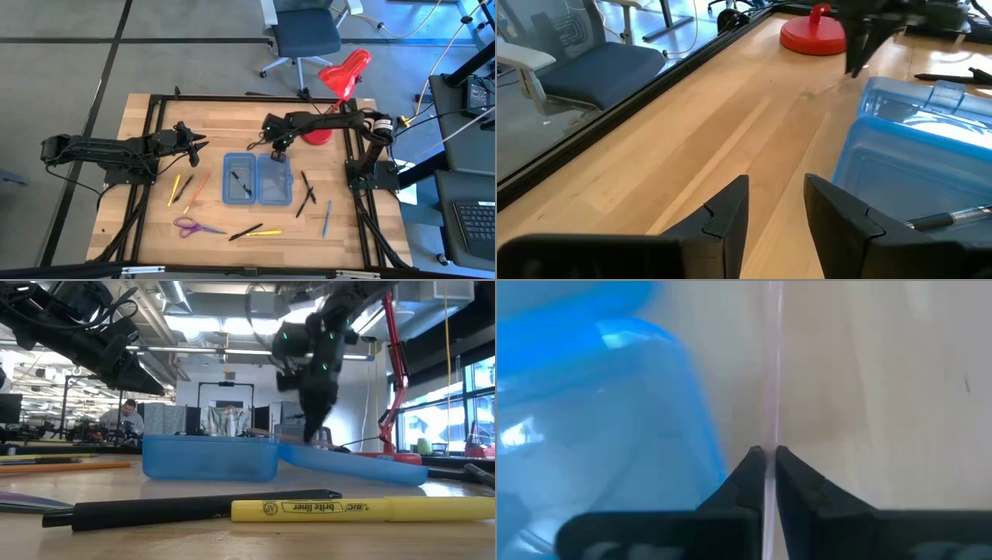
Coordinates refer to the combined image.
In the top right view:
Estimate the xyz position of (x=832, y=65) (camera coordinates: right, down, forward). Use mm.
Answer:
(155, -140, 453)

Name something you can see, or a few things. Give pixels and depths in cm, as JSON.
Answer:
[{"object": "box", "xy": [930, 133], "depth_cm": 28.4}]

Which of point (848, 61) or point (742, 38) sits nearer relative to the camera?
point (848, 61)

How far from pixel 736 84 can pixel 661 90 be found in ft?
0.395

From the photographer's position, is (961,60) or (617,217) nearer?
(617,217)

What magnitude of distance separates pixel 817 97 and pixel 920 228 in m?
0.221

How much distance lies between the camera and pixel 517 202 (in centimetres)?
25.2

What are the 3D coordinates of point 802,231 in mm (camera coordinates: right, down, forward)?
(51, 81, 229)

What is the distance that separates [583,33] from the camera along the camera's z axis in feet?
4.499

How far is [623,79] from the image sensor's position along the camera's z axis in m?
1.180

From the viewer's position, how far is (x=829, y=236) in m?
0.078

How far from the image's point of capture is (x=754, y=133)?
0.324 metres

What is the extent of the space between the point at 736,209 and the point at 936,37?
0.666m

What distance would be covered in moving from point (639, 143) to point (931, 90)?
0.416 meters

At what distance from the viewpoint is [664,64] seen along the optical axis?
1429 millimetres

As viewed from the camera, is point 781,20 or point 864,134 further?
point 781,20

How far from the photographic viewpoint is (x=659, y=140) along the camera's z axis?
0.317m

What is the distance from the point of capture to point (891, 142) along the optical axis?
301mm
